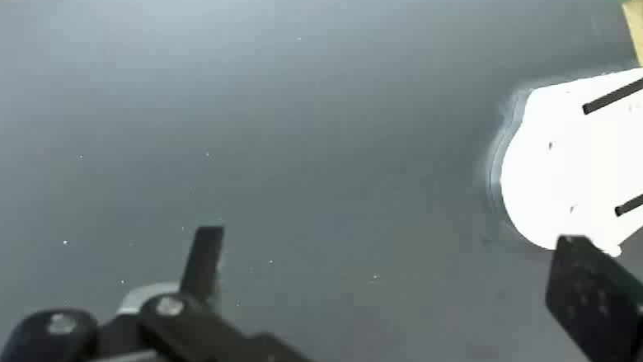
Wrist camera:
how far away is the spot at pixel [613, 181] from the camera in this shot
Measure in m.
0.624 meters
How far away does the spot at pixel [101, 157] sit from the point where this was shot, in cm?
51.6 centimeters
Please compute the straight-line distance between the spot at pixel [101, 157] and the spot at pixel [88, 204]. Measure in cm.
4.3 centimeters
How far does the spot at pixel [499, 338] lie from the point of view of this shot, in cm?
64.9 centimeters
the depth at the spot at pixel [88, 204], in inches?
20.2 inches
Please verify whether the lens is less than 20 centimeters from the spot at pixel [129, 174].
no
